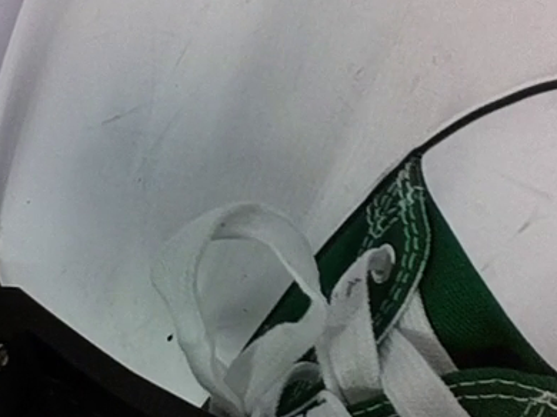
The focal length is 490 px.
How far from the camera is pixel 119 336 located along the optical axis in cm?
25.8

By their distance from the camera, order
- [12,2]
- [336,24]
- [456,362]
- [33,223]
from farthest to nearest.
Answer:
1. [12,2]
2. [33,223]
3. [336,24]
4. [456,362]

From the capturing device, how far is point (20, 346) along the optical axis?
0.109 m

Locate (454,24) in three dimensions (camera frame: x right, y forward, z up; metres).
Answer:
(0.058, 0.147, 0.060)

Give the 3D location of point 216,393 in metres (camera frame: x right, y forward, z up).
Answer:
(-0.014, 0.108, -0.043)

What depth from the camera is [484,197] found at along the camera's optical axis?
0.095 metres

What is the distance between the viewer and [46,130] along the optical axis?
37.4cm

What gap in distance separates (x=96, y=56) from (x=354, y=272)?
28.8 centimetres

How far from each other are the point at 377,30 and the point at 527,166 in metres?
0.096

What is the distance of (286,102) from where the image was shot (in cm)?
19.4

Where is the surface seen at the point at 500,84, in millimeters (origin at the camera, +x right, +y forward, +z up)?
(67, 135, 38)

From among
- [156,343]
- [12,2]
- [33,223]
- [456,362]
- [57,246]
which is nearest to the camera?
[456,362]

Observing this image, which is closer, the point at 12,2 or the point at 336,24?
the point at 336,24

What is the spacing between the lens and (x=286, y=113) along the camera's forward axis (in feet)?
0.633

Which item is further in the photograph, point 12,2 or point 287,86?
point 12,2

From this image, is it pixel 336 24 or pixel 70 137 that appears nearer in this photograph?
pixel 336 24

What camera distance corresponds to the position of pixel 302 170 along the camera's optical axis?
18.4 cm

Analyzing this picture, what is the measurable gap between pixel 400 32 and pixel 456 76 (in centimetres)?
2.8

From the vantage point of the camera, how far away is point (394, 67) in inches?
6.35

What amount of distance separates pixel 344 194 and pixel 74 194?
21.8 cm

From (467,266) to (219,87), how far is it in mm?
160

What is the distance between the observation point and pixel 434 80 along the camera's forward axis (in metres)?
0.150

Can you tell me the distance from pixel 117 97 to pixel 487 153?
246mm
